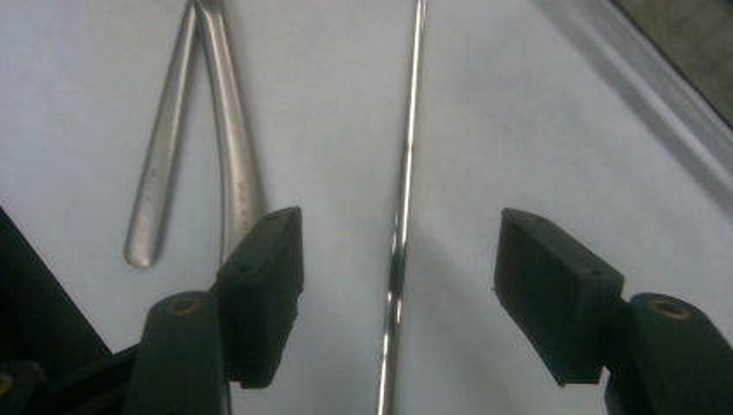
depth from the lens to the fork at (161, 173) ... 146 mm
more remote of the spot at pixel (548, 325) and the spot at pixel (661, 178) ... The spot at pixel (661, 178)
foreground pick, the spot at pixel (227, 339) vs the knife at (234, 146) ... The spot at pixel (227, 339)
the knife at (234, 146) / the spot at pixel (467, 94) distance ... 94 mm
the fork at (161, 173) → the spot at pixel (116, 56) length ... 55 mm
